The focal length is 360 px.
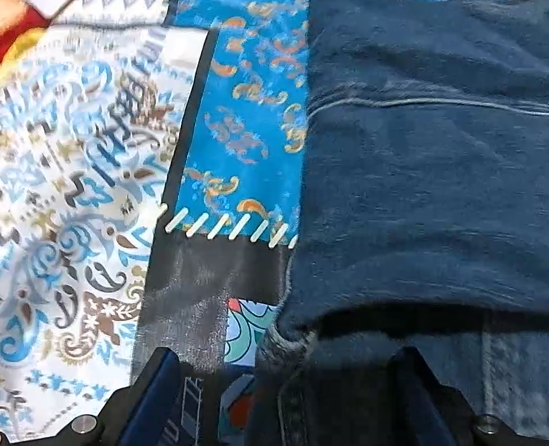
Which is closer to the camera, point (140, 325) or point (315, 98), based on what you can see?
point (140, 325)

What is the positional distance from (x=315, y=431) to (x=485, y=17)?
0.778 feet

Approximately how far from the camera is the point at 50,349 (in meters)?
0.121

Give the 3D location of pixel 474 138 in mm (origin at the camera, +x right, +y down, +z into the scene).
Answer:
(84, -38, 130)

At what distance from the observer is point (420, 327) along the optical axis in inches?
4.23

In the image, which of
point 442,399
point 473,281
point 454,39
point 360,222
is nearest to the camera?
point 442,399

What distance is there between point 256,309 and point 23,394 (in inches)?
4.51

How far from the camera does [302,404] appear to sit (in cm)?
10.9

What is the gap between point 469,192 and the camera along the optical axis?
0.120m

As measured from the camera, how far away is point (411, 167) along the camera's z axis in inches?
5.11

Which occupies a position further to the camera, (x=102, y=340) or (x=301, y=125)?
(x=301, y=125)

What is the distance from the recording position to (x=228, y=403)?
0.432 feet

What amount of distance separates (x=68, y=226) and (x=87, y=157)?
33mm

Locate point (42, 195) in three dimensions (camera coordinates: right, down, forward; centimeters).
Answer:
(-9.9, -1.4, 12.8)

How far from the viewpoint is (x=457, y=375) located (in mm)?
96

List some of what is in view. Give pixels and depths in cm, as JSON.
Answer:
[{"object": "patchwork quilt", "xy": [55, 212], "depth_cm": 13.0}]

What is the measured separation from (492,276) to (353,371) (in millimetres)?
57

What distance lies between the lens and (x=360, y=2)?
0.588 feet
